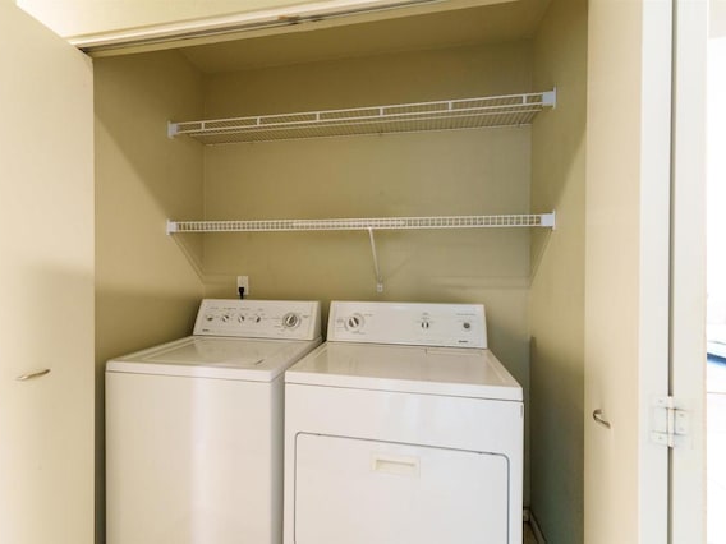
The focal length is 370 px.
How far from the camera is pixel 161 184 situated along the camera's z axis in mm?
1875

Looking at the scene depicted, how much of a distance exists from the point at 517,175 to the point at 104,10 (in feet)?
6.11

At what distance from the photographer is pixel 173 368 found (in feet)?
4.52

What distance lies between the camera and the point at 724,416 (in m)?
2.33

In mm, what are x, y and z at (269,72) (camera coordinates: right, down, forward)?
(-570, -1207, 2224)

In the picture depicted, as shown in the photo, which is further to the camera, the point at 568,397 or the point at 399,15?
the point at 568,397

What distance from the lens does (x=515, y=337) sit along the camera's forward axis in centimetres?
201

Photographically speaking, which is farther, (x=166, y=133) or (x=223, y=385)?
(x=166, y=133)

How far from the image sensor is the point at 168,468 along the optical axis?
4.52ft

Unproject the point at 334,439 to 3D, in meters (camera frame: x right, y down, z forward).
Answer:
(-0.10, 0.57, 1.26)

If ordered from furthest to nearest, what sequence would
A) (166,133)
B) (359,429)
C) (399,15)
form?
(166,133) > (359,429) > (399,15)

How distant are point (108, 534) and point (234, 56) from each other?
2.39 m

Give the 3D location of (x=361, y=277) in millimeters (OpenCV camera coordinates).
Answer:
(-14, 34, 2122)

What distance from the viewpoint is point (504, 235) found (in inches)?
79.3

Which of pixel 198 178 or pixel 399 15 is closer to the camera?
pixel 399 15

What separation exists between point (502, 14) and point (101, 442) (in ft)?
8.57

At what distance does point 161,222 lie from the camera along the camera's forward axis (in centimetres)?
188

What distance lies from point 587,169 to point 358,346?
1.18 metres

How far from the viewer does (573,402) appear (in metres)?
1.38

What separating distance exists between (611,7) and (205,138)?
6.51 ft

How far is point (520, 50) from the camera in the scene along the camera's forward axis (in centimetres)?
199

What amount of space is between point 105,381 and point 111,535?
61cm

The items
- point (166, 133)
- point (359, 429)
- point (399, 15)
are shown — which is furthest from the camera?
point (166, 133)
